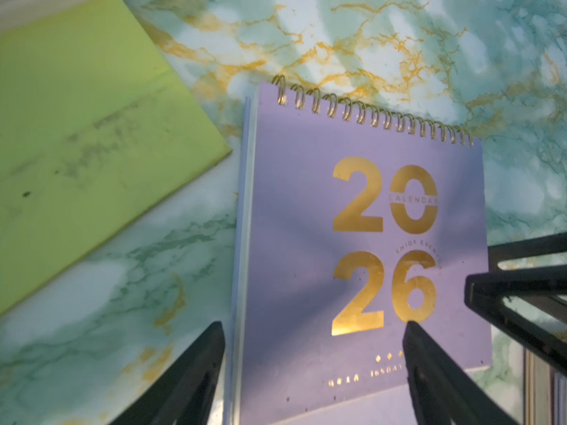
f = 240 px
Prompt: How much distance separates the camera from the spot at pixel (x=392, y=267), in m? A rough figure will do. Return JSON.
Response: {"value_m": 0.13}

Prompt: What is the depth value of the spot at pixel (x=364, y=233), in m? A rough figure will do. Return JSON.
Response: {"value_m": 0.12}

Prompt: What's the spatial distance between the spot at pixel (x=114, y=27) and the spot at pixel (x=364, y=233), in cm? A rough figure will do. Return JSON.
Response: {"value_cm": 14}

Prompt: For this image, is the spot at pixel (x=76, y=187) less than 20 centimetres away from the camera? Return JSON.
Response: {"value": true}

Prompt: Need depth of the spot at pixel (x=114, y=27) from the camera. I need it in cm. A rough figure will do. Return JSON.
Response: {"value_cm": 10}

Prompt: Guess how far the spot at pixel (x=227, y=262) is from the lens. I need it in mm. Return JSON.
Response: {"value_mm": 115}

